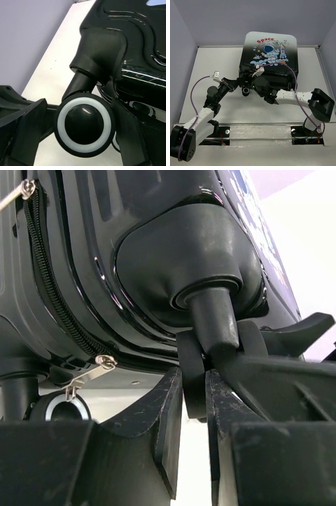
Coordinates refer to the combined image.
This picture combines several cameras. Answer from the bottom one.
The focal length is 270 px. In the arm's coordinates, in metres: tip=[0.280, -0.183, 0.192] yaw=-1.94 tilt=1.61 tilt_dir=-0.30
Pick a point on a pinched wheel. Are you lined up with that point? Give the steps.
Pinched wheel: pixel (192, 380)
Going straight down, the gripper lands at: (194, 371)
Gap right in the picture ≈ -0.012 m
Gap up in the picture ≈ -0.016 m
Picture right, in the arm's axes = (cos(yaw), sin(yaw)) = (cos(-1.94), sin(-1.94)) = (-0.361, -0.933)
Picture up, in the arm's axes = (-sin(yaw), cos(yaw)) = (0.933, -0.361)
Move = gap right × picture right + gap up × picture up = -0.012 × (-0.361, -0.933) + (-0.016) × (0.933, -0.361) = (-0.011, 0.017) m
New position = tip + move = (0.280, -0.183) + (-0.011, 0.017) = (0.269, -0.166) m
Length of the move = √((-0.011)² + 0.017²) = 0.02025 m
Lined up (within 0.02 m)? 0.02025 ≥ 0.02, so no
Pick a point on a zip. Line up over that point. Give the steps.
Zip: pixel (50, 289)
Going straight down, the gripper lands at: (194, 371)
Gap right in the picture ≈ -0.071 m
Gap up in the picture ≈ 0.023 m
Picture right, in the arm's axes = (cos(yaw), sin(yaw)) = (cos(-1.94), sin(-1.94)) = (-0.361, -0.933)
Picture up, in the arm's axes = (-sin(yaw), cos(yaw)) = (0.933, -0.361)
Move = gap right × picture right + gap up × picture up = -0.071 × (-0.361, -0.933) + 0.023 × (0.933, -0.361) = (0.047, 0.058) m
New position = tip + move = (0.280, -0.183) + (0.047, 0.058) = (0.327, -0.125) m
Length of the move = √(0.047² + 0.058²) = 0.075 m
Already lined up (within 0.02 m)? 0.075 ≥ 0.02, so no
